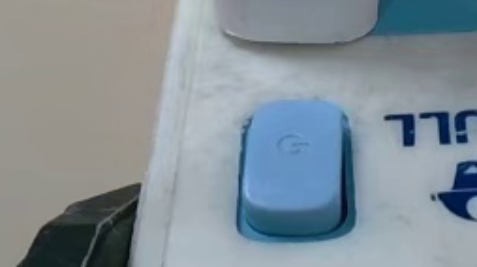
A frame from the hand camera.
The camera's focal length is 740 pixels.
Query: How wide should I open the fingers to get around the pale blue switch @ (293, 164)? Give it in centimeters. Answer in JSON.
Result: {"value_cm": 1}
